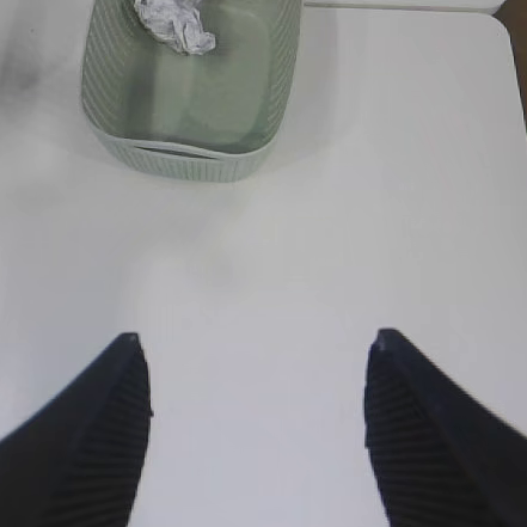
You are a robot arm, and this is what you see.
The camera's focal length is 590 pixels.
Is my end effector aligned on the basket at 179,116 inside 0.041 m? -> Nope.
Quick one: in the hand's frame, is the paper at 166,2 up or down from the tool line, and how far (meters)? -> Up 0.038 m.
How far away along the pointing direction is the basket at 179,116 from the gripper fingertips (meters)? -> 0.414 m.
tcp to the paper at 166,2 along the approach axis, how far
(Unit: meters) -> 0.422 m.
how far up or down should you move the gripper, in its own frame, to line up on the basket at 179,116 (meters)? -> Down 0.055 m.
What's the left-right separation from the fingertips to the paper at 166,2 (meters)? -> Left 0.065 m.
